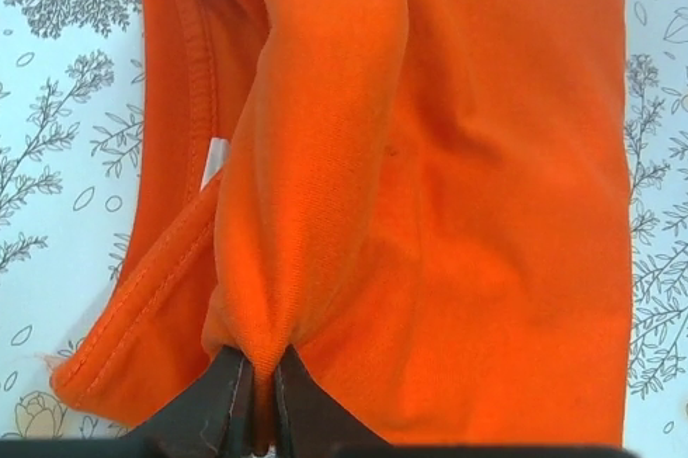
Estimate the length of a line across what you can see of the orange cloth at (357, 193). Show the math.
Actual size ≈ 18.7 cm
Endpoints: (141, 193), (628, 193)
Size in the image = 628 - 141 = 487 px
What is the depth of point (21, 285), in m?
0.201
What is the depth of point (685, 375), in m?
0.227
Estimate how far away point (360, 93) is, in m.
0.127
